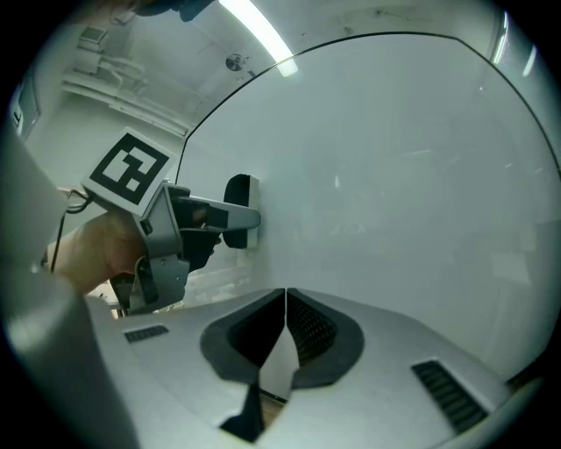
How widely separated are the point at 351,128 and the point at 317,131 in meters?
0.049

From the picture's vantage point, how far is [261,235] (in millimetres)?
204

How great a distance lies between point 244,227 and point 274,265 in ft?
0.232

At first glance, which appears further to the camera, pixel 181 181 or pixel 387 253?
pixel 181 181

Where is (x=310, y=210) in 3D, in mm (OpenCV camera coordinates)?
(37, -17, 168)

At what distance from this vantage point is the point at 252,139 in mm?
240

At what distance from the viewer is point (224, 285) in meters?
0.241

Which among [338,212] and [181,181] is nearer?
[338,212]

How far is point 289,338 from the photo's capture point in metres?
0.162

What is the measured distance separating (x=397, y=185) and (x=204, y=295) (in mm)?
424

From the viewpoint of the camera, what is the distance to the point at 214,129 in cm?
34.5

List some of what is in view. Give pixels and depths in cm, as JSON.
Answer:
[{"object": "whiteboard", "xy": [394, 176], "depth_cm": 12.0}, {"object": "eraser", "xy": [237, 189], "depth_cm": 19.4}]

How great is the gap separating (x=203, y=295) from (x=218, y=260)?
125 mm

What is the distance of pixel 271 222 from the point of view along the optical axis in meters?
0.197

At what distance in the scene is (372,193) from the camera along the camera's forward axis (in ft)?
0.434

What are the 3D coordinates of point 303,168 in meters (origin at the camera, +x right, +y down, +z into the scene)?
(0.030, -0.077, 0.178)

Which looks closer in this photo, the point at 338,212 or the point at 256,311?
the point at 256,311

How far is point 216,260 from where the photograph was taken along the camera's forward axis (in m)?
0.261
